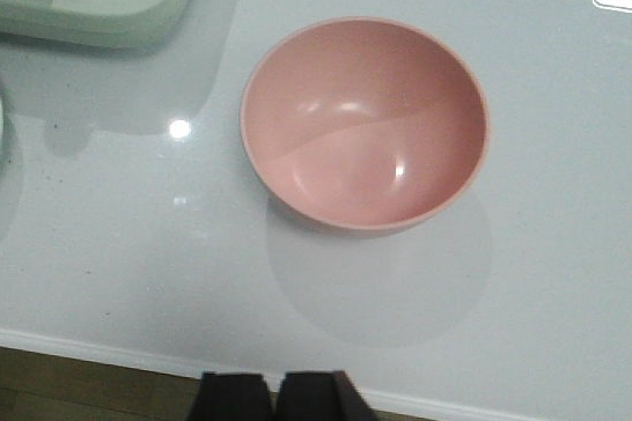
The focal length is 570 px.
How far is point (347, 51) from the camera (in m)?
0.351
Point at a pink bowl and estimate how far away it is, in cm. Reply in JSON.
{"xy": [366, 127], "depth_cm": 36.6}
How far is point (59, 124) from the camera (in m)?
0.379
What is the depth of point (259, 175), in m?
0.298
